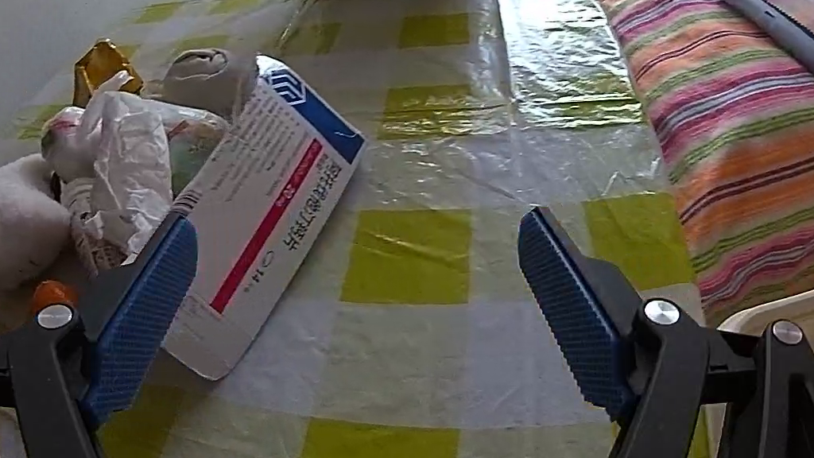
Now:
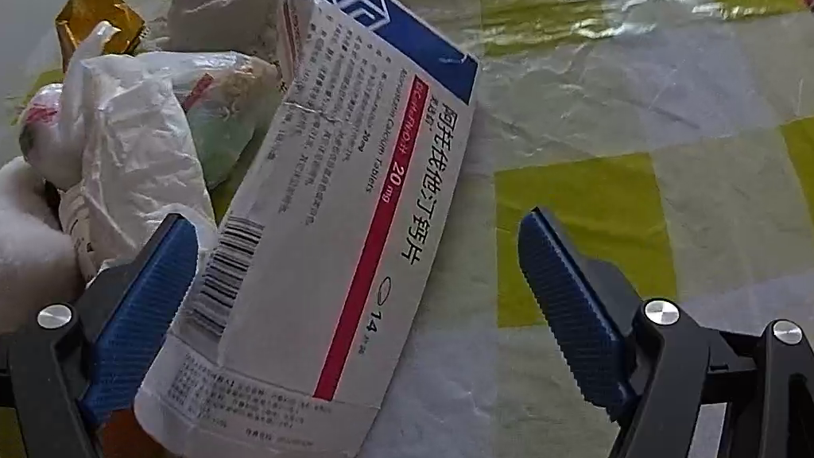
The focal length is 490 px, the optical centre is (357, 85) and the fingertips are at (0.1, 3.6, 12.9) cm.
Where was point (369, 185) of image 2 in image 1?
[268, 192]
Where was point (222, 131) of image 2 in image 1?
[188, 159]
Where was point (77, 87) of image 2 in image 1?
[98, 107]
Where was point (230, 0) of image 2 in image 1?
[210, 76]
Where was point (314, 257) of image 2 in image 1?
[225, 222]
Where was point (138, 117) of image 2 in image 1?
[139, 131]
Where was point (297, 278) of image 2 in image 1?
[214, 230]
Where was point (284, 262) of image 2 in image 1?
[207, 219]
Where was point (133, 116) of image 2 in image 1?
[136, 130]
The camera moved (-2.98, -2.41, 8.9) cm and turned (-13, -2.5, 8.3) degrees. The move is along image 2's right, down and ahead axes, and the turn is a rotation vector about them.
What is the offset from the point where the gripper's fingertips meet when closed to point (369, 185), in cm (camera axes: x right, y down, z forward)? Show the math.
Same point in image 1: (268, 192)
Lens distortion: small
With the camera's turn undone = (268, 192) rotated by (13, 2.5, -8.3) degrees = (300, 89)
Disparity in y = 89 - 185 = -96 px
Pixels from centre = 89 - 85 = 4 px
Depth = (focal length * move down - pixels from centre * move ahead) / disparity = (490 * (-2.41) - 4 * 8.9) / (-96) = (-1180.9 - 35.6) / (-96) = -1216.5 / (-96) = 12.7 cm
Right of the camera = (x - centre x) * depth / focal length = (369 - 357) * 12.7 / 490 = 0.3 cm
Down from the camera = (y - centre y) * depth / focal length = (185 - 85) * 12.7 / 490 = 2.6 cm
Offset = (right, down, depth) - fingertips = (0.3, 2.6, 12.7) - (0.1, 3.6, 12.9) = (0.2, -1.0, -0.2) cm
If I closed now, would that point be between the fingertips? maybe
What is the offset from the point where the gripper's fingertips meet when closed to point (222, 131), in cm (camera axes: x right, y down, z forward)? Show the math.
Same point in image 1: (188, 159)
Lens distortion: too large to triangulate
Depth ~ 18.8 cm
Right of the camera ~ -5.4 cm
Down from the camera ~ 1.8 cm
Offset = (right, down, depth) - fingertips = (-5.4, 1.8, 18.8) - (0.1, 3.6, 12.9) = (-5.5, -1.8, 5.9) cm
If I closed now, would that point be between the fingertips? no
